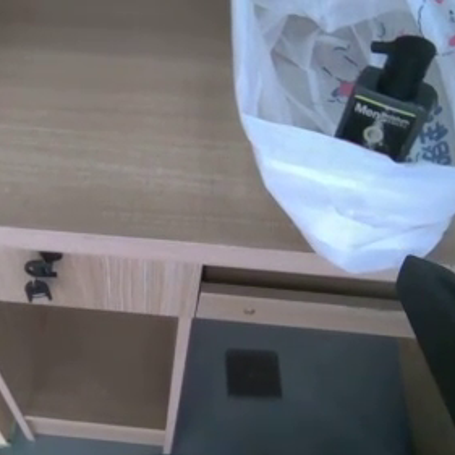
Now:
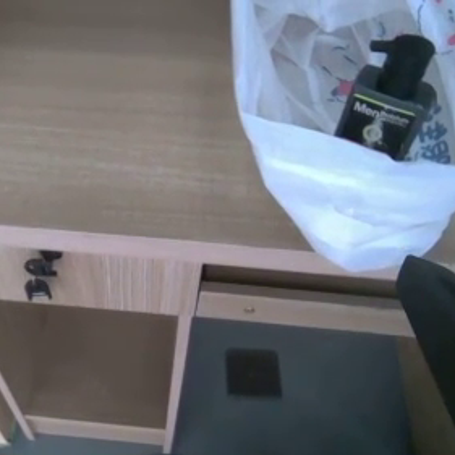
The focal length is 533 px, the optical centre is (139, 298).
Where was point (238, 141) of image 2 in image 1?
[239, 142]
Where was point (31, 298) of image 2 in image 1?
[31, 300]
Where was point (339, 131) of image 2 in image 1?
[339, 133]
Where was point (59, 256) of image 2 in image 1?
[59, 257]
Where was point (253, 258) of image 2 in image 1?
[253, 259]
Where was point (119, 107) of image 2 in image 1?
[119, 108]
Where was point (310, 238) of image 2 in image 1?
[310, 240]
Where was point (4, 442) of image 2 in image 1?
[3, 443]
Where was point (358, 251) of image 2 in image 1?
[359, 253]
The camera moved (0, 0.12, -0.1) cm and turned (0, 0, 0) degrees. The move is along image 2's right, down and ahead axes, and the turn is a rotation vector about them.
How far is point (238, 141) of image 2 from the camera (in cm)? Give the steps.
In image 1: (239, 142)
Lens distortion: small
Corrected for the turn = (239, 142) rotated by (0, 0, 0) degrees = (239, 142)
Disparity in x = 239 - 238 = 1 px, too small to triangulate
Depth ~ 52.7 cm
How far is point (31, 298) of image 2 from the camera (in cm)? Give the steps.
In image 1: (31, 300)
Lens distortion: small
Corrected for the turn = (31, 300) rotated by (0, 0, 0) degrees = (31, 300)
Disparity in y = 300 - 298 = 2 px, too small to triangulate
Depth ~ 54.0 cm
